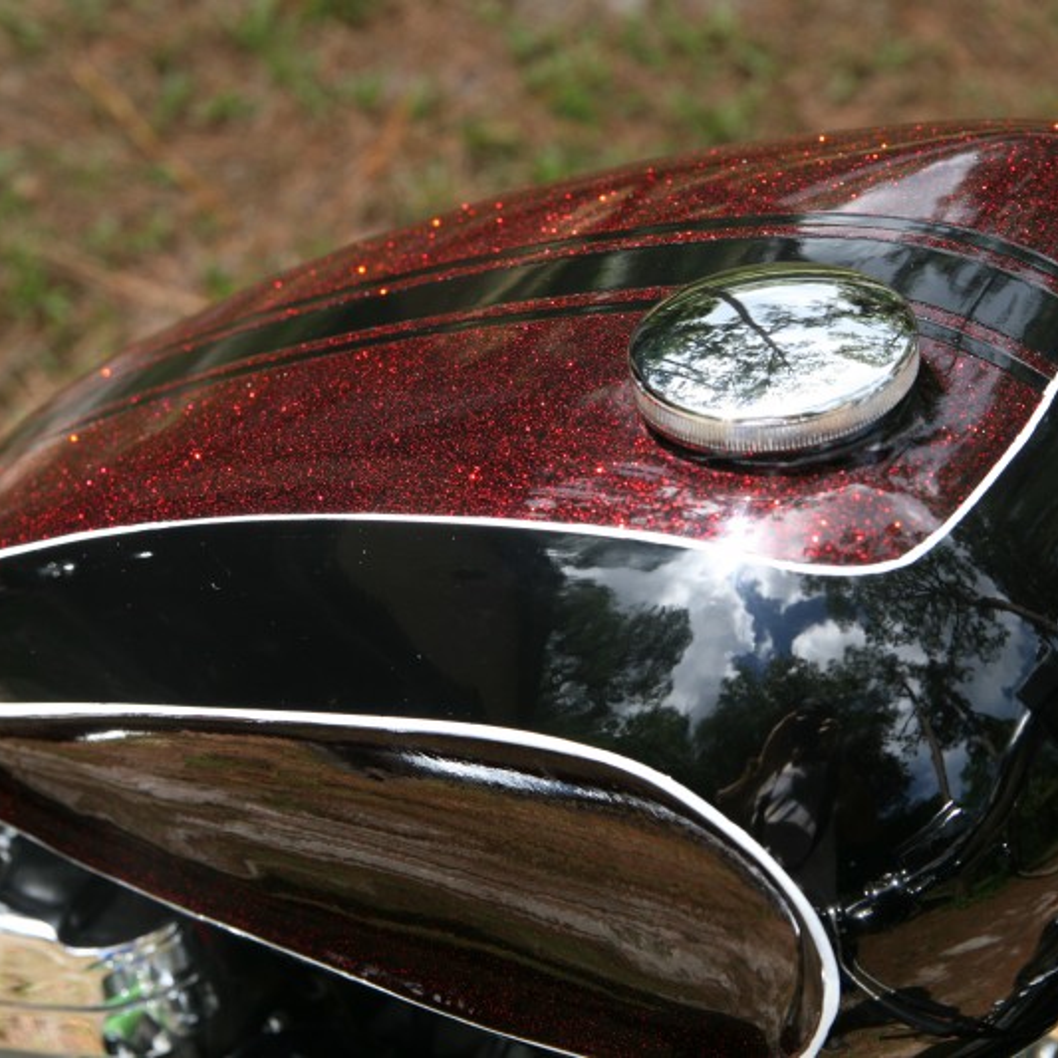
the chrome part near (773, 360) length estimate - 3 in
